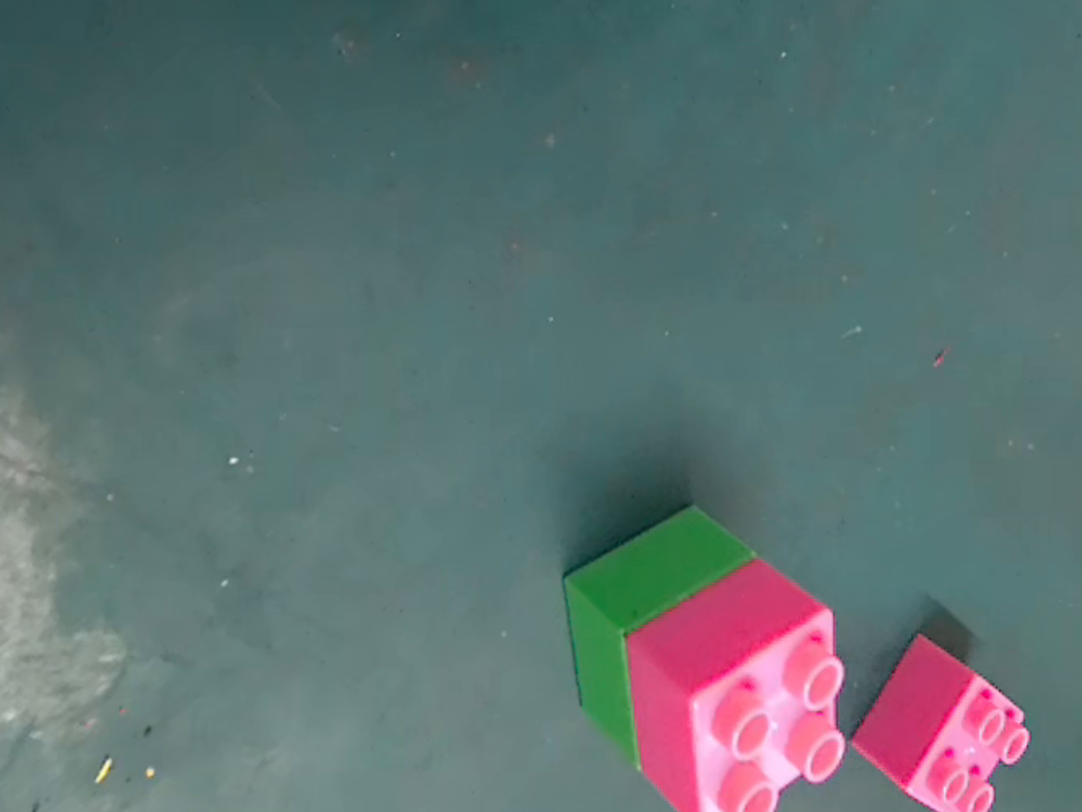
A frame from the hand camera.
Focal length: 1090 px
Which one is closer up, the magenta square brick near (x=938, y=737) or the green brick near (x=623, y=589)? The green brick
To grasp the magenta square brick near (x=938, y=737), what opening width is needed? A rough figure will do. 4 centimeters
